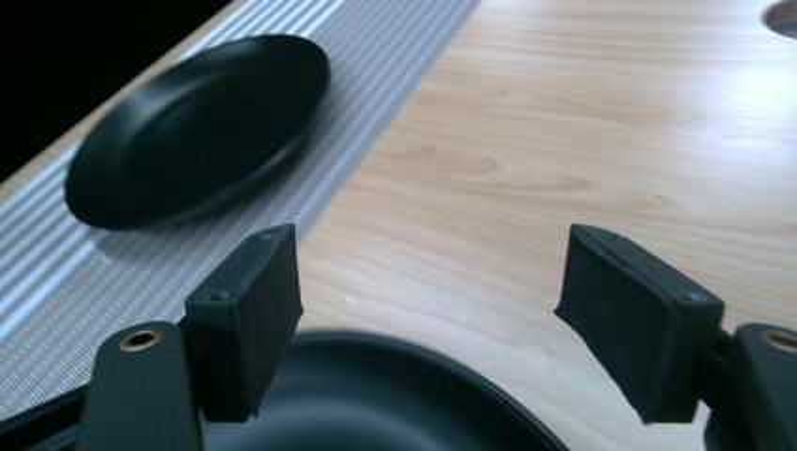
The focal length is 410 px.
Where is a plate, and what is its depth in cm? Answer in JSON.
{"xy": [200, 136], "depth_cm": 32.4}
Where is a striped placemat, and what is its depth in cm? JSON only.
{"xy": [93, 280], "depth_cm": 26.2}
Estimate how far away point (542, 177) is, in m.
0.221
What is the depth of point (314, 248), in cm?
23.1
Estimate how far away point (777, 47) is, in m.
0.233
